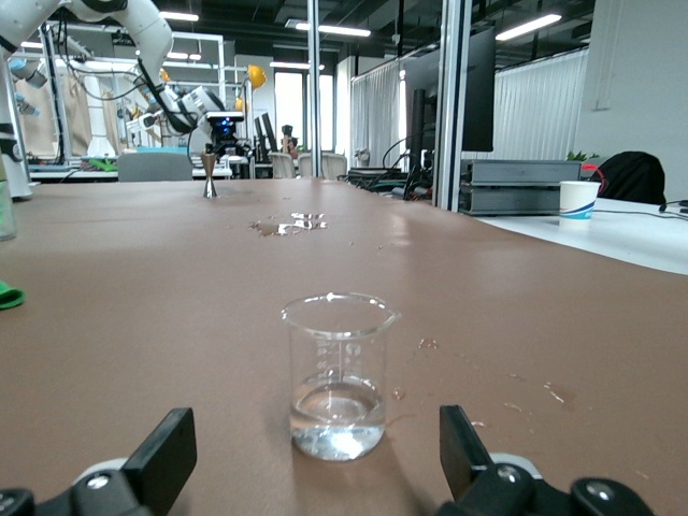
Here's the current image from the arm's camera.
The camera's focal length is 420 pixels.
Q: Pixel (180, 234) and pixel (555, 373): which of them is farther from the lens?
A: pixel (180, 234)
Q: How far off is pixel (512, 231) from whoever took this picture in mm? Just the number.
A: 688
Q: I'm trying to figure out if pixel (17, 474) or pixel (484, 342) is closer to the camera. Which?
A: pixel (17, 474)
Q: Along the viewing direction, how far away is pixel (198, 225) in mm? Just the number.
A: 737
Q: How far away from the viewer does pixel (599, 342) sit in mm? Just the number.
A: 293
